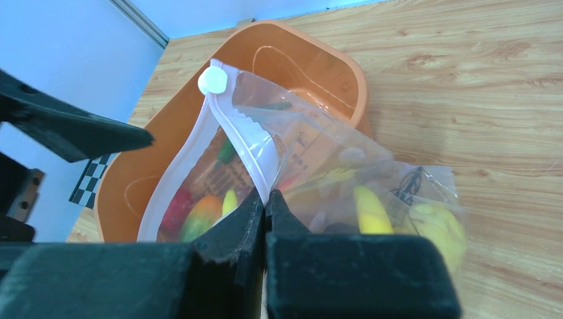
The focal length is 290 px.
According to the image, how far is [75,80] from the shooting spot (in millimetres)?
732

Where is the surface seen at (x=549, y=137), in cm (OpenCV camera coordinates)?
(32.2, -2.4, 33.5)

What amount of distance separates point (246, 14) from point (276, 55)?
33.9 centimetres

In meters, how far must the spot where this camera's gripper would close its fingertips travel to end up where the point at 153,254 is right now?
0.12

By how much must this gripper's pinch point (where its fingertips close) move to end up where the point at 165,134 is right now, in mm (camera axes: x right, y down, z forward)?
(-198, -60, 363)

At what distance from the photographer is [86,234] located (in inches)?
26.78

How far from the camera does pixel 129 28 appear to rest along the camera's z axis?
83.6 cm

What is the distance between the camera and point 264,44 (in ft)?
1.48

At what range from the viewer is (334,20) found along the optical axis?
0.59m

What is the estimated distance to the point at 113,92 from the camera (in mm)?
814

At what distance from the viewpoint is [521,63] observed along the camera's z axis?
38.4 centimetres

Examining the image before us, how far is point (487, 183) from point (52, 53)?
922mm

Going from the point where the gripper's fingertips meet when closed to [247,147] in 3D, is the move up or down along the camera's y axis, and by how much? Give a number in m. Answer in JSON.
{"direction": "up", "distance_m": 0.023}

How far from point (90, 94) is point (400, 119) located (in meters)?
0.78

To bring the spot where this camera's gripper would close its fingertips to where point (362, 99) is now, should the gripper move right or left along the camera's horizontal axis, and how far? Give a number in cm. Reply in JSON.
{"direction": "right", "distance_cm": 8.8}

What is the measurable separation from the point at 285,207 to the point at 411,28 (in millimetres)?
504

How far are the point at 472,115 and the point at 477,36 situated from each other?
0.14m

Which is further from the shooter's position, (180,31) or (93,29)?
(180,31)

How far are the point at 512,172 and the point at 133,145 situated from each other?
411 millimetres

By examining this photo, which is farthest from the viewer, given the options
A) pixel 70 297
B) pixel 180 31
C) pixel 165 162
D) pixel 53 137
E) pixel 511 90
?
pixel 180 31

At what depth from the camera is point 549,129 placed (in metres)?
0.34

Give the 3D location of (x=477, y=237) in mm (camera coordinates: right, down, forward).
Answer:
(231, 93, 328)

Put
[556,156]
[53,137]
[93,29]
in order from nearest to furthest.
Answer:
1. [53,137]
2. [556,156]
3. [93,29]

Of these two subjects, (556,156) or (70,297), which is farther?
(556,156)

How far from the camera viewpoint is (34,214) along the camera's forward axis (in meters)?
0.67

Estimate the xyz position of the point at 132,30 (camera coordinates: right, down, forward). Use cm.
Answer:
(-43.7, -37.9, 84.4)

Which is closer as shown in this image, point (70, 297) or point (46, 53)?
point (70, 297)
